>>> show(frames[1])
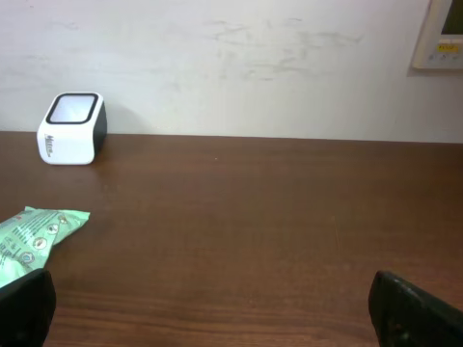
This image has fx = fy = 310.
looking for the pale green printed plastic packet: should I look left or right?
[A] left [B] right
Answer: A
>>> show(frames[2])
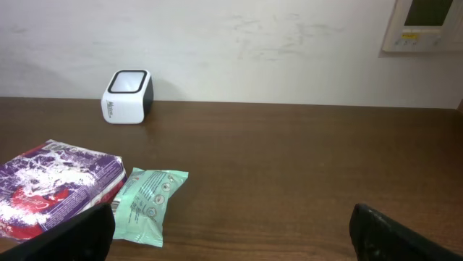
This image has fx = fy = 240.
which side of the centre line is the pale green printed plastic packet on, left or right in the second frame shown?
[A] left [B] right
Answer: A
